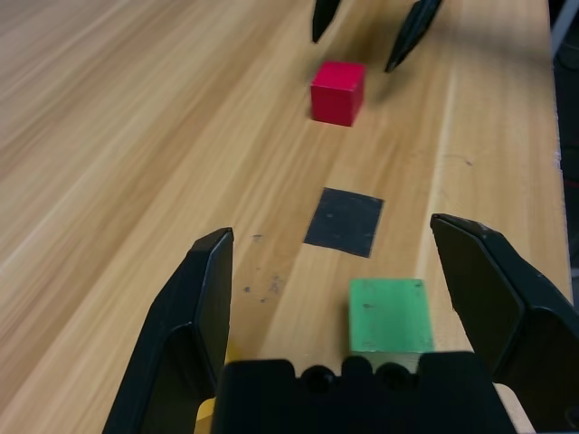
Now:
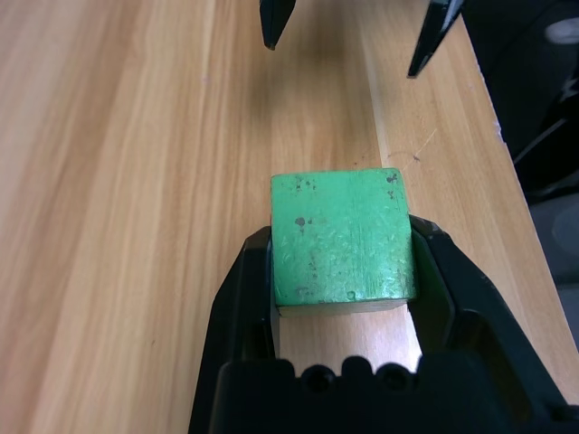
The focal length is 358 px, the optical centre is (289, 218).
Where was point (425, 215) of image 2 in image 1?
[461, 206]
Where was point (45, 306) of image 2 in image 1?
[144, 193]
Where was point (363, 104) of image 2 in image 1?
[435, 115]
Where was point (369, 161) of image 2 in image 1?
[426, 156]
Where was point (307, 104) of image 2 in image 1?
[387, 106]
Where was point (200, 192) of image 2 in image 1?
[280, 147]
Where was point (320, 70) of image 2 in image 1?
[407, 85]
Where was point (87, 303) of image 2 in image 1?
[172, 198]
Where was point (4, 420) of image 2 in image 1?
[93, 253]
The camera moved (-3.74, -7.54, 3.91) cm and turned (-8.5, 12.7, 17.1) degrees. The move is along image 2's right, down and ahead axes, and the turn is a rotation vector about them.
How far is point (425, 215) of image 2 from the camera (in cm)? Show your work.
Match in image 1: (461, 206)
Lens distortion: small
With the camera's turn undone = (461, 206) rotated by (8.5, -12.7, -17.1) degrees = (357, 119)
Parallax in y = 119 − 215 = -96 px
Pixels from centre = 119 − 218 = -99 px
Depth = (focal length × move down − pixels from centre × move ahead) / parallax = (358 × (-7.54) − (-99) × 3.91) / (-96) = (-2699.32 − (-387.09)) / (-96) = -2312.23 / (-96) = 24.1 cm
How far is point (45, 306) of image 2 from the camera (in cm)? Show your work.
Match in image 1: (144, 193)
Lens distortion: small
With the camera's turn undone = (144, 193) rotated by (8.5, -12.7, -17.1) degrees = (29, 196)
Parallax in y = 196 − 306 = -110 px
Pixels from centre = 196 − 218 = -22 px
Depth = (focal length × move down − pixels from centre × move ahead) / parallax = (358 × (-7.54) − (-22) × 3.91) / (-110) = (-2699.32 − (-86.02)) / (-110) = -2613.3 / (-110) = 23.8 cm
